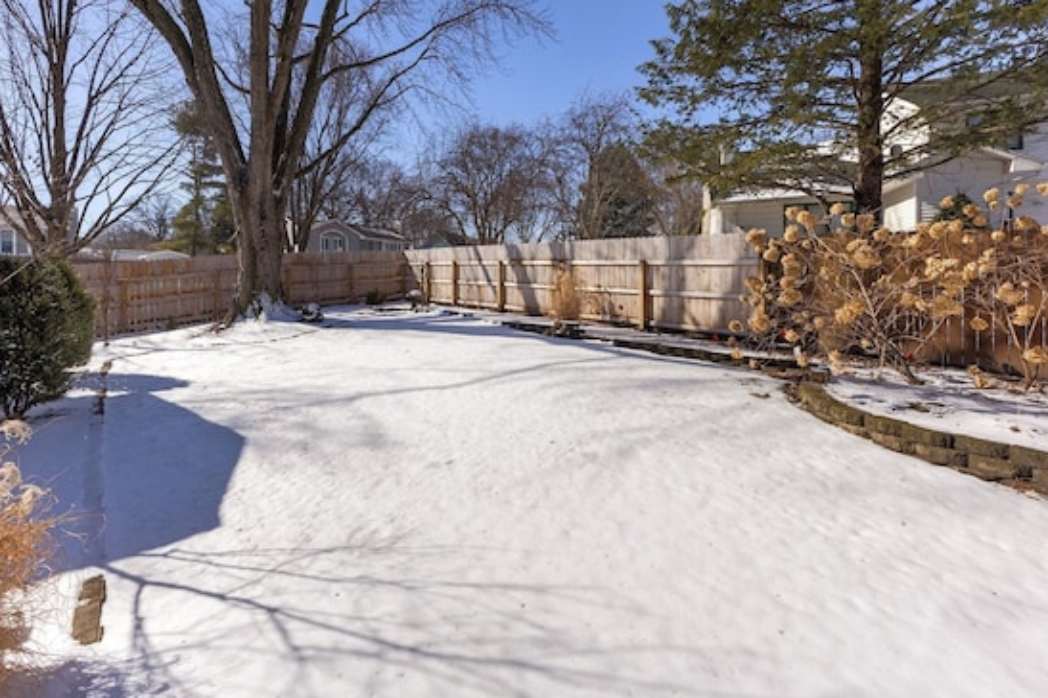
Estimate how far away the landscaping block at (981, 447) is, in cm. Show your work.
Opposite edges: (954, 442), (1009, 453)
Physical span ≈ 35.0 cm
Span in the image = √((1009 - 954)² + (453 - 442)²) = 56 px
Focal length ≈ 590 px
Depth = focal length · physical span / span in the image = 590 · 35.0 / 56 = 368.8 cm
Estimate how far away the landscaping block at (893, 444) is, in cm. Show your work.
Opposite edges: (868, 435), (911, 448)
Physical span ≈ 31.2 cm
Span in the image = √((911 - 868)² + (448 - 435)²) = 45 px
Depth = focal length · physical span / span in the image = 590 · 31.2 / 45 = 409.1 cm
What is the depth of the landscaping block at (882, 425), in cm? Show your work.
Opposite edges: (863, 421), (901, 429)
Physical span ≈ 27.4 cm
Span in the image = √((901 - 863)² + (429 - 421)²) = 39 px
Depth = focal length · physical span / span in the image = 590 · 27.4 / 39 = 414.5 cm
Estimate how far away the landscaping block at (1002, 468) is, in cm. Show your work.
Opposite edges: (967, 463), (1029, 475)
Physical span ≈ 38.7 cm
Span in the image = √((1029 - 967)² + (475 - 463)²) = 63 px
Depth = focal length · physical span / span in the image = 590 · 38.7 / 63 = 362.4 cm
